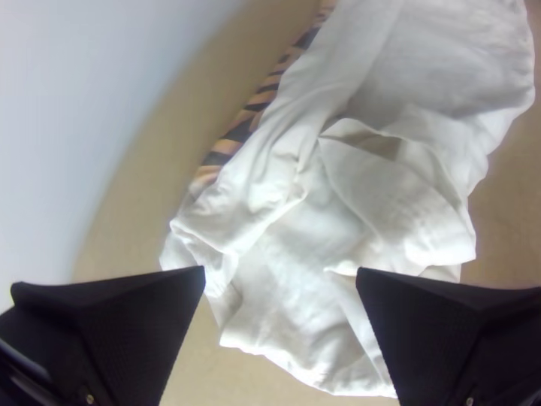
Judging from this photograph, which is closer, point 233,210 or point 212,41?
point 233,210

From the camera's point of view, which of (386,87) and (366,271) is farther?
(386,87)

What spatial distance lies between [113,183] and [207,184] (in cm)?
28.8

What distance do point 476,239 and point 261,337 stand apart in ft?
0.599

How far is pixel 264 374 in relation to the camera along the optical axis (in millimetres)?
187

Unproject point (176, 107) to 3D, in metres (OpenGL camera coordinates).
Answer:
(-0.161, 0.161, -0.399)

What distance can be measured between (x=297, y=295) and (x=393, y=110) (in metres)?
0.188

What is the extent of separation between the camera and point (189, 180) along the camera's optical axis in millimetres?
311

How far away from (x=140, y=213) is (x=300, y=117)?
0.261 m

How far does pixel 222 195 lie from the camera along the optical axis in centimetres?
23.3

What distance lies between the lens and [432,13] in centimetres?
23.1

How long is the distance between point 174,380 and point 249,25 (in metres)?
0.564

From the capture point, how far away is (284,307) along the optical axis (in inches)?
7.59

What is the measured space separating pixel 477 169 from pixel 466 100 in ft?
0.292

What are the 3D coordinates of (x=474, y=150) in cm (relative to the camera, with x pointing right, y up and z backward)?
(15.0, 4.0, -14.5)

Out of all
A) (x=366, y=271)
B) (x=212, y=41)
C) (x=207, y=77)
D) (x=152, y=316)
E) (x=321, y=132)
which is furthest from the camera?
(x=212, y=41)

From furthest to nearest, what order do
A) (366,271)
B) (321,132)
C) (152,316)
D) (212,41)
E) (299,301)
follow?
(212,41)
(321,132)
(299,301)
(366,271)
(152,316)

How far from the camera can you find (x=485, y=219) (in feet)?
0.491

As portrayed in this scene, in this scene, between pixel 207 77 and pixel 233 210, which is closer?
pixel 233 210

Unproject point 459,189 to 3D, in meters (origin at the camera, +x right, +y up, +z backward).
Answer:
(0.128, 0.010, -0.142)

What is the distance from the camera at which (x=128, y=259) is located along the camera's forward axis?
32.2 centimetres

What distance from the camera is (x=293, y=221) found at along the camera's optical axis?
21.7 cm

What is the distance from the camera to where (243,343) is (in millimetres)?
182
